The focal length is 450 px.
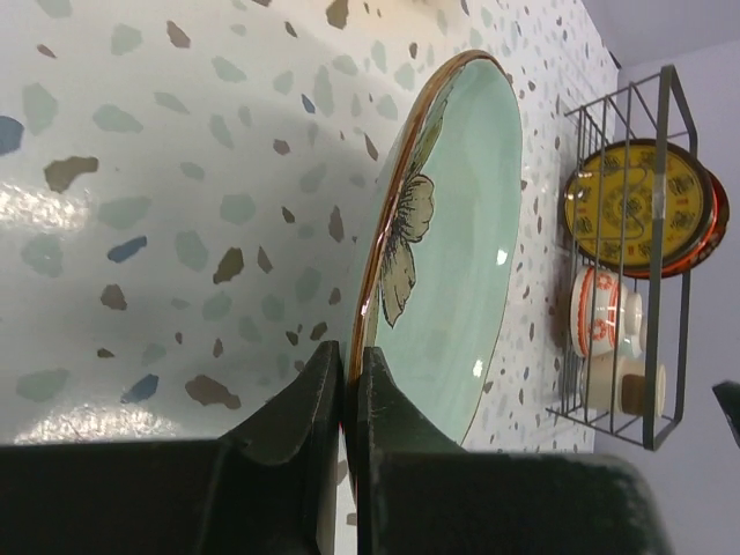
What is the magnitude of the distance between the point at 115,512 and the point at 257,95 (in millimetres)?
222

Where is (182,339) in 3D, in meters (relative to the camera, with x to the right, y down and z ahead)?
(-0.085, 0.025, 0.196)

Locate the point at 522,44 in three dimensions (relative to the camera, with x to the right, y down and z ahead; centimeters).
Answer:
(14.6, -24.0, 45.2)

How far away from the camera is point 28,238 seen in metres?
0.153

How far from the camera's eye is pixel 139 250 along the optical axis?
182 millimetres

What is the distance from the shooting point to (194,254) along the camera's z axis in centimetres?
19.9

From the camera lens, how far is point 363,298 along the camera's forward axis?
0.116m

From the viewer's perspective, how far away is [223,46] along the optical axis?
0.206 metres

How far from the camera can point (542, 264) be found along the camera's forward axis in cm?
51.2

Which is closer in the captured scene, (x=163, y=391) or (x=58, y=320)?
(x=58, y=320)

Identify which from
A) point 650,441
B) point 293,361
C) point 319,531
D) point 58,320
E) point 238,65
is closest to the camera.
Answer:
point 319,531

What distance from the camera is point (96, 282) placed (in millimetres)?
170

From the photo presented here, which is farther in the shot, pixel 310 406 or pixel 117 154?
pixel 117 154

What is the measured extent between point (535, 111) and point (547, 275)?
18.4 cm

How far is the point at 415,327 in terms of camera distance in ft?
0.672

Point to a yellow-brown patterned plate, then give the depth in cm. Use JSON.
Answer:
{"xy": [634, 206], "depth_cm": 50.9}

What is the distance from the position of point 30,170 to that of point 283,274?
11.4 centimetres

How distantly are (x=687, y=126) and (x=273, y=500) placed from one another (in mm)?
740

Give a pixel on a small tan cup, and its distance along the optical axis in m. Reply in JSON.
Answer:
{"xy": [636, 387], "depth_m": 0.517}
